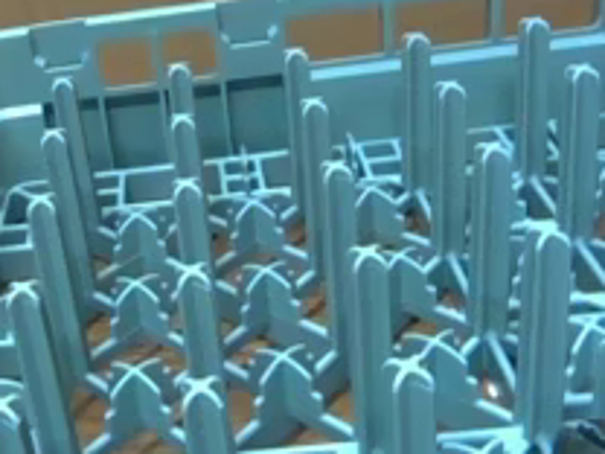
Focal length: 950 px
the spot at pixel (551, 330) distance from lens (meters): 0.316
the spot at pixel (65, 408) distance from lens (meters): 0.309
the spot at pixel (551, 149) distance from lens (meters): 0.494
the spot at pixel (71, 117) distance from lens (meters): 0.458
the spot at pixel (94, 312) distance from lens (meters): 0.419
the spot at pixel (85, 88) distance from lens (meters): 0.465
